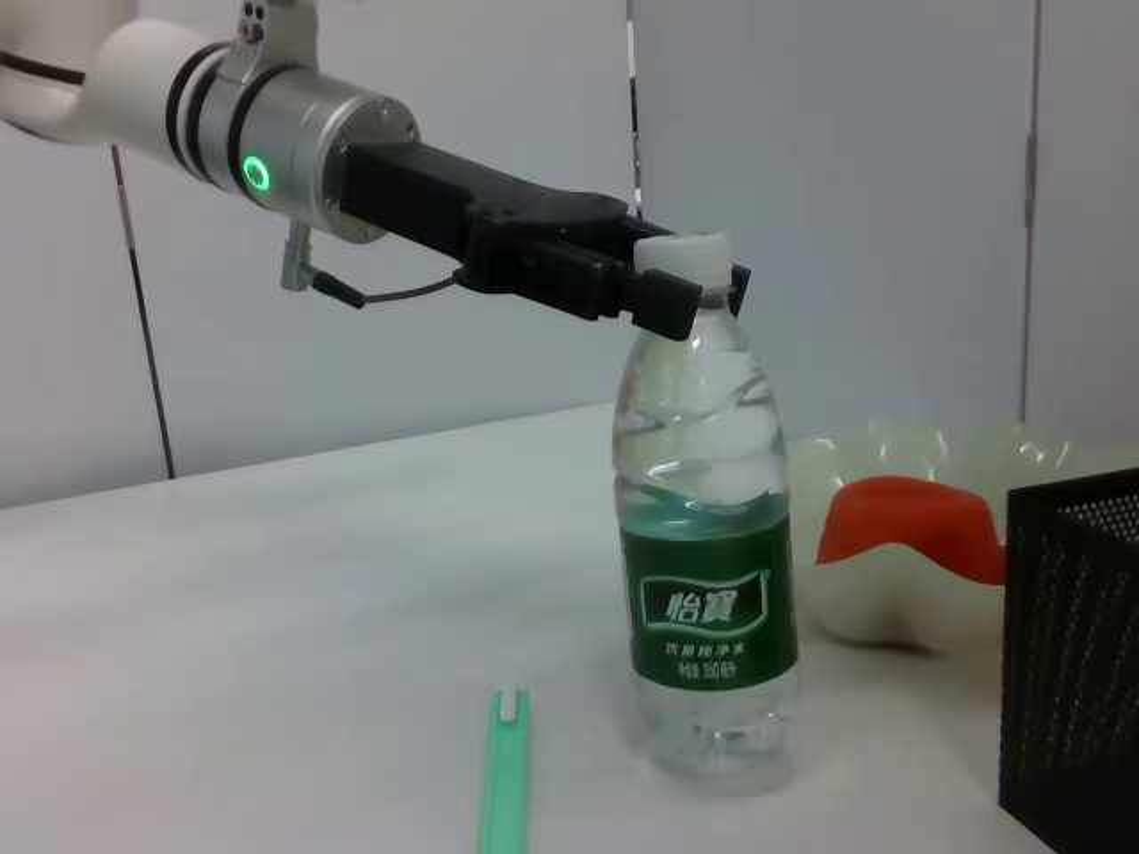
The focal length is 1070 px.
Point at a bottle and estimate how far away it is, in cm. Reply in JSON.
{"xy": [698, 435], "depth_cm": 33.7}
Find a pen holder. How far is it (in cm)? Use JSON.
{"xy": [1070, 716], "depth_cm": 32.1}
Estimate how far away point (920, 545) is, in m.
0.448
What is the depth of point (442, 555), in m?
0.612
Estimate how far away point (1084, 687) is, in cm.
31.3
